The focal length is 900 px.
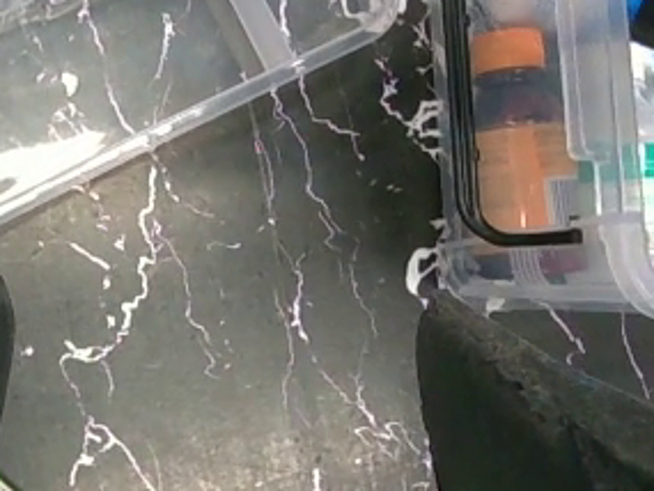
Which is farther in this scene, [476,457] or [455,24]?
[455,24]

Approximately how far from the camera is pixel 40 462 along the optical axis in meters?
0.319

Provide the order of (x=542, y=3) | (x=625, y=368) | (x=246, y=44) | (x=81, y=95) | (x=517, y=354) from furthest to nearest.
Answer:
(x=625, y=368) > (x=246, y=44) > (x=81, y=95) > (x=542, y=3) > (x=517, y=354)

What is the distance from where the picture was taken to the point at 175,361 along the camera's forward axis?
340 millimetres

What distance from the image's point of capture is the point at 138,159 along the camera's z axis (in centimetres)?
34.0

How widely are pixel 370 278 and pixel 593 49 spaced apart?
13.7 centimetres

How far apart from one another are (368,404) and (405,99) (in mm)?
127

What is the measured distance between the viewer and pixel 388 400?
0.372 meters

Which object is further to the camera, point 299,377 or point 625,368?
point 625,368

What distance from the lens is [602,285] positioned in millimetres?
284

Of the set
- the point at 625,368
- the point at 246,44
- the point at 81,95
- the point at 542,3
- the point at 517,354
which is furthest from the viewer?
the point at 625,368

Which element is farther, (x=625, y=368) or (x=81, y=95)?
(x=625, y=368)

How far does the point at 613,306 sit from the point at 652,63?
0.493 feet

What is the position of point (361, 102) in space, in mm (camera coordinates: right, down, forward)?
(14, -60, 376)

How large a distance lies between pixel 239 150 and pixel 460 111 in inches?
3.54

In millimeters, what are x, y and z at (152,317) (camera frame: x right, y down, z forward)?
(-66, 27, 338)

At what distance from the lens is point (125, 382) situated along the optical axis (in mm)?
332

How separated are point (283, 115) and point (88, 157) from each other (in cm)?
8.1

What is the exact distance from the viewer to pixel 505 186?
13.80 inches

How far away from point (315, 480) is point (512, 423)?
0.267 metres

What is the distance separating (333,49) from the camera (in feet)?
1.128

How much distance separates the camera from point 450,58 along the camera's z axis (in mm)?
315

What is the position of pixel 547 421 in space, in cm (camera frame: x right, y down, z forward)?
(2.2, 1.7, 9.4)
